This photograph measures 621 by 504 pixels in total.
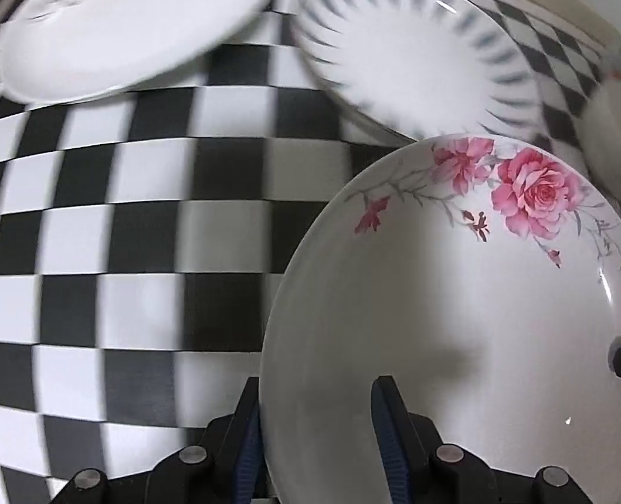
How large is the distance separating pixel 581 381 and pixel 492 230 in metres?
0.100

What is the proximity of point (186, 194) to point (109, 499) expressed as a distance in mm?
154

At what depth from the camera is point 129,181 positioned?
18.1 cm

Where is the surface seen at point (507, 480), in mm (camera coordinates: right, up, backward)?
(46, -52, -62)

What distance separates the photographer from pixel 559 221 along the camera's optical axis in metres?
0.158

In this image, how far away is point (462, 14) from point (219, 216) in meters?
0.290

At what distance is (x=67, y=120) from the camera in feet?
0.603

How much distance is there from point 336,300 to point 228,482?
7.4 centimetres

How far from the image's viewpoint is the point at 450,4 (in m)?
0.264

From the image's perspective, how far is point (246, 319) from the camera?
0.173m

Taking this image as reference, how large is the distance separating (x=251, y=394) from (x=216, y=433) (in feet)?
0.065

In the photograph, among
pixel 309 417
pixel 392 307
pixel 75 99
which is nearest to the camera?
pixel 309 417

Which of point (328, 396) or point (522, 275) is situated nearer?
point (328, 396)

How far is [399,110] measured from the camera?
0.710ft

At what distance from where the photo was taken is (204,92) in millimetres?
200

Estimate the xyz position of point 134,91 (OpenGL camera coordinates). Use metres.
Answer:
(-0.111, 0.105, -0.194)

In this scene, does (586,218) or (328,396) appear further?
(586,218)

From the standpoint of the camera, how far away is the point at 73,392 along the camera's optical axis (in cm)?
14.9

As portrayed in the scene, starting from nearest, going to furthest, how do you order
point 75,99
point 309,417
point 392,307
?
point 309,417
point 392,307
point 75,99

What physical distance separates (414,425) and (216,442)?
0.051 meters

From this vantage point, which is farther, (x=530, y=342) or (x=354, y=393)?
(x=530, y=342)

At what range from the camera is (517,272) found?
16.0cm

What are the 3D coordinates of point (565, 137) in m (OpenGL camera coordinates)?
(0.220, 0.108, -0.246)
